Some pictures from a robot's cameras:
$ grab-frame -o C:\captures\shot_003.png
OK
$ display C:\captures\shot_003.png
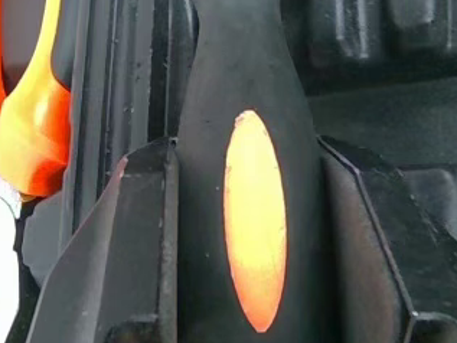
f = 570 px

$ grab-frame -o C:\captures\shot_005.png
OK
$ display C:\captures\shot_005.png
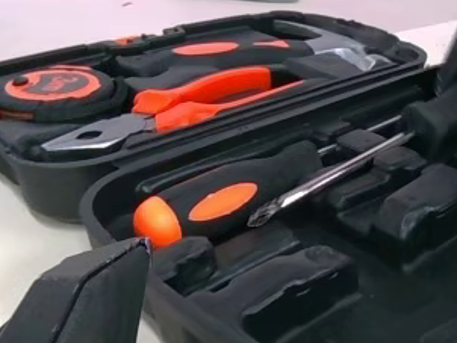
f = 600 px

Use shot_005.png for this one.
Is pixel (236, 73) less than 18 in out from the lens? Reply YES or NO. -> YES.
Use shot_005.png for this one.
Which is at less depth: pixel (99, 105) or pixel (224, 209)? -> Pixel (224, 209).
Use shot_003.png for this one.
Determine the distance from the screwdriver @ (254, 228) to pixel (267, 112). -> 0.7 in.
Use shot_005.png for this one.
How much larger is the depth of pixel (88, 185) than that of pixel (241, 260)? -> 1.5 in.
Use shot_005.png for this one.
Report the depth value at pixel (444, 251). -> 8.1 in.
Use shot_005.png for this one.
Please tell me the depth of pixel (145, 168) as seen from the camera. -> 9.0 in.
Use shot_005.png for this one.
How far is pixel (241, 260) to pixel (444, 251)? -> 2.9 in.
